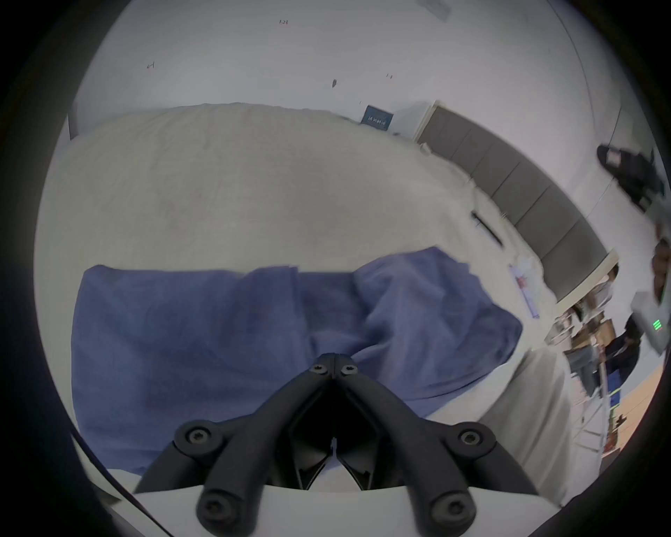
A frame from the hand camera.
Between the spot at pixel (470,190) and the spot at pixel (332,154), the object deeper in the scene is the spot at pixel (470,190).
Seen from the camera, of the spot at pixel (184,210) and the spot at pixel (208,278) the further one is the spot at pixel (184,210).
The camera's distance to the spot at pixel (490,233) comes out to 474 mm.
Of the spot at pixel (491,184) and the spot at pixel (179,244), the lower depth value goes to the spot at pixel (179,244).
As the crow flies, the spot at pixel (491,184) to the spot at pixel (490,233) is 323 mm.
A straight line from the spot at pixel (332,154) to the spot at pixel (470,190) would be 605 mm long.
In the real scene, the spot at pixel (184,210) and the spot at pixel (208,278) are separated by 106 mm, point to point.
